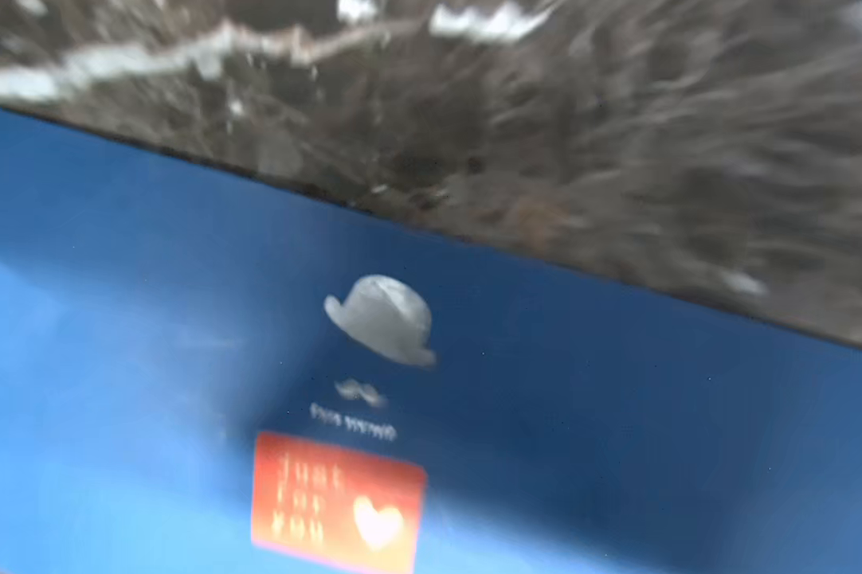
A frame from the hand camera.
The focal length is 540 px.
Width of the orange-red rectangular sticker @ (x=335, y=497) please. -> 3.7 cm
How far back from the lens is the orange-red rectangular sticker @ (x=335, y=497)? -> 11.8 cm
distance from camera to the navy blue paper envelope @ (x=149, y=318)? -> 11.3 cm
